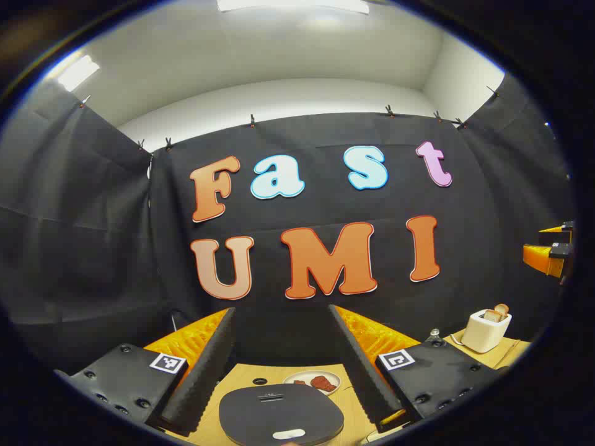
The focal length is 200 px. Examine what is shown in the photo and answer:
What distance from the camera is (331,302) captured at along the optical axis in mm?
686

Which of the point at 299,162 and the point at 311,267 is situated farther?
the point at 299,162

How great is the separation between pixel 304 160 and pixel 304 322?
0.776 metres

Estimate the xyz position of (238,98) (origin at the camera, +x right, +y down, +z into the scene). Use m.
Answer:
(-0.468, -1.211, 1.321)

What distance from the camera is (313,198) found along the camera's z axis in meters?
0.788

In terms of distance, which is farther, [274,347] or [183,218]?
[183,218]

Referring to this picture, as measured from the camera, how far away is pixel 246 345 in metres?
0.714

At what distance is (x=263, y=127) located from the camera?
3.082 feet

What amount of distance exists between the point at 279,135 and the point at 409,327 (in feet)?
3.754

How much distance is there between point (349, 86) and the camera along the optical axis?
1.321 m

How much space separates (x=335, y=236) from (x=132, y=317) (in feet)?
3.086

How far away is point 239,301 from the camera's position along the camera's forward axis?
0.758m

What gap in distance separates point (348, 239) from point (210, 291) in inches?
26.01

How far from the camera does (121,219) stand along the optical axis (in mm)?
635

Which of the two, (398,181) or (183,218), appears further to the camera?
(183,218)

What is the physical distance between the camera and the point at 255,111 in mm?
1313

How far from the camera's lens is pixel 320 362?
64.4 centimetres

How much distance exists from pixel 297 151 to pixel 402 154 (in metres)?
0.490

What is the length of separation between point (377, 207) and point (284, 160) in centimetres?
46.4

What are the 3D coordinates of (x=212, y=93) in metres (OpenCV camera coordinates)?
(-0.746, -1.380, 1.341)

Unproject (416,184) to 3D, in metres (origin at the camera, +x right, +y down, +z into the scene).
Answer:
(0.515, -0.186, 0.725)
